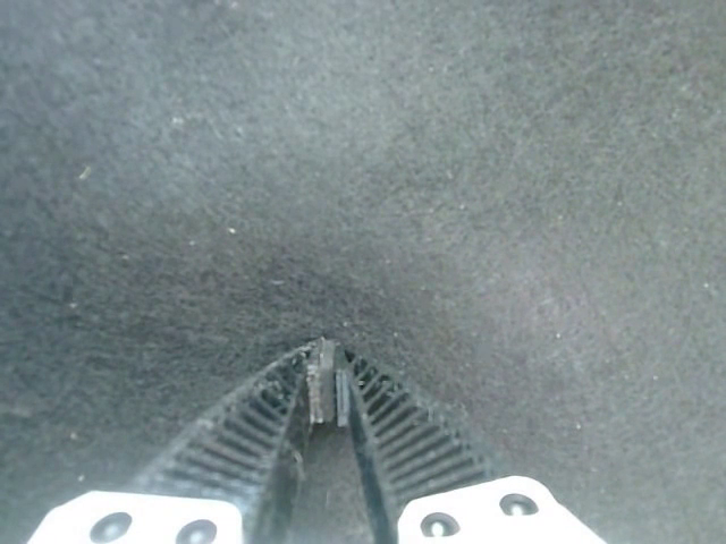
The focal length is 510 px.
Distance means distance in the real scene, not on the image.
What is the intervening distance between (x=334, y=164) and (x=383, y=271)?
32 millimetres

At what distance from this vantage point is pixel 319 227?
0.448 ft

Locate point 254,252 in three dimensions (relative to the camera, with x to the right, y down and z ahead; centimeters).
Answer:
(-2.7, -0.3, 13.4)

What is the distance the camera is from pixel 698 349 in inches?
5.19

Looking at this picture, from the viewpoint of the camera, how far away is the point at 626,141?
0.13m

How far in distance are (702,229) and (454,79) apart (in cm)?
7.2

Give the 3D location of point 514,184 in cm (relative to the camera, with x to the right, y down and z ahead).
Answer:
(4.0, -2.0, 13.2)

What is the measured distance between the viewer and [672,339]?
0.13m

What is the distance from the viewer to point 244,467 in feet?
0.32

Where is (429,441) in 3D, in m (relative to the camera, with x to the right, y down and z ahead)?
(0.014, 0.035, 0.103)

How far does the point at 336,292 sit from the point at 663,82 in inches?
3.82

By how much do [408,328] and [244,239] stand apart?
51 mm

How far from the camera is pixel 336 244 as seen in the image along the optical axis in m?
0.14

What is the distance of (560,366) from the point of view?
0.451 feet

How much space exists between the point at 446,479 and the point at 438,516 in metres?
0.01

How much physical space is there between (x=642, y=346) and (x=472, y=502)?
0.247 feet

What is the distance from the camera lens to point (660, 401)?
0.445 feet

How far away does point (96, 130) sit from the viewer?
0.12 meters
